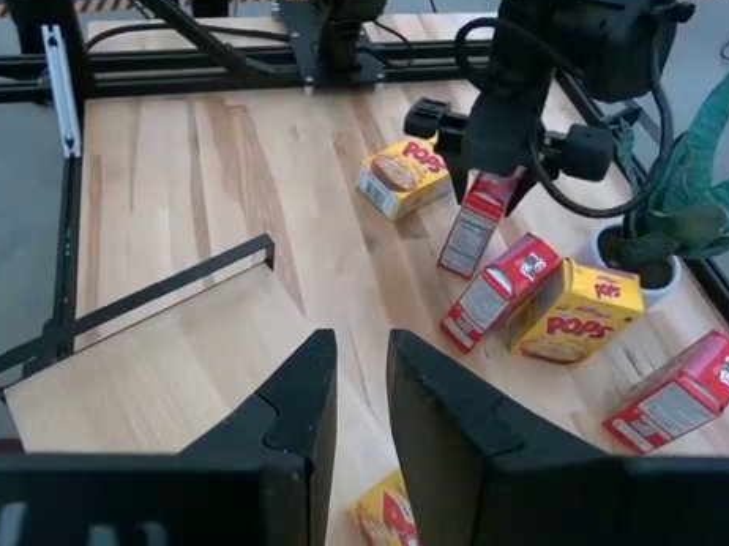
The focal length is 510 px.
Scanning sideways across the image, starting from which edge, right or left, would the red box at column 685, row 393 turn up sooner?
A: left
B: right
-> B
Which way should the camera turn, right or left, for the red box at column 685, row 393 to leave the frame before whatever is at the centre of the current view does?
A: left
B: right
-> A
